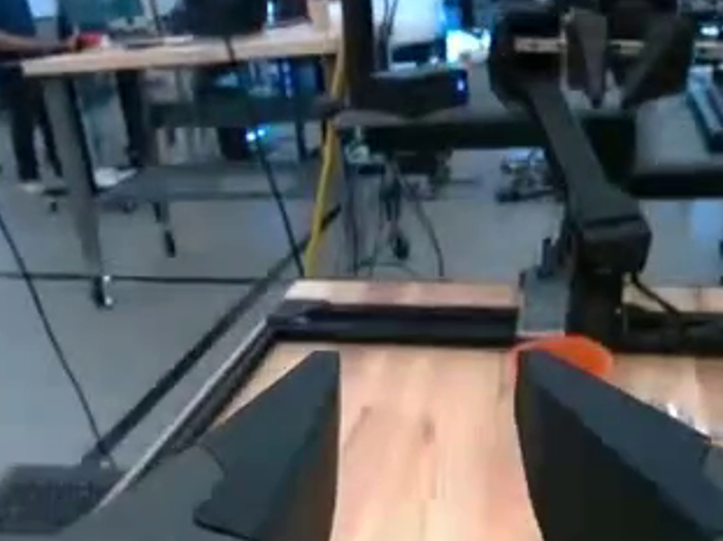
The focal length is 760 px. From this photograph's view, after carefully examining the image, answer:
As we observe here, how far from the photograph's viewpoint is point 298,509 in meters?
0.074

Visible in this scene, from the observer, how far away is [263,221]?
3.935 m

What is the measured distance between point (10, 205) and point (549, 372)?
16.550 feet

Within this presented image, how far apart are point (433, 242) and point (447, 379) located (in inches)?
99.02

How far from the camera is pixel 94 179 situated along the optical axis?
12.460 feet

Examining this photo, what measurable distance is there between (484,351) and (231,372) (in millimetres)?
268

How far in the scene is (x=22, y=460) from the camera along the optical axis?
2247mm

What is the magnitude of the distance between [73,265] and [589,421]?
12.726ft

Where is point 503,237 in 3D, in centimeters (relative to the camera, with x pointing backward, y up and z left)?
(-330.5, 14.4, -62.2)

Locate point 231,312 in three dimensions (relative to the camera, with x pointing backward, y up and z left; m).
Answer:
(-3.029, -0.167, 0.521)

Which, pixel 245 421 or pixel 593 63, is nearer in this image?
pixel 245 421

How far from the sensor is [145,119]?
365.6cm

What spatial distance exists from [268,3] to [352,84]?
95.64 inches

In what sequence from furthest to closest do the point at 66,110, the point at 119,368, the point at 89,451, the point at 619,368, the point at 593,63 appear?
the point at 66,110
the point at 119,368
the point at 89,451
the point at 619,368
the point at 593,63

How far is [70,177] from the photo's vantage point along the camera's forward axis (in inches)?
134.92

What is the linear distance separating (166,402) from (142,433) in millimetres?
157

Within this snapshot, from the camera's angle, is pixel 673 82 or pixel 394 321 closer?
pixel 673 82

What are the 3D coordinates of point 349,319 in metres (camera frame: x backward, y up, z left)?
(-0.873, -0.056, 0.013)

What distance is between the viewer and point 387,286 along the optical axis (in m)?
0.954

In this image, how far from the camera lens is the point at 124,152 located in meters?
4.001

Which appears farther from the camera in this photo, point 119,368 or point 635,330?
point 119,368

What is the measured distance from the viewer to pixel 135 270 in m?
3.512

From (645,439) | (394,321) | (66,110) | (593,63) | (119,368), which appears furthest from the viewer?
(66,110)
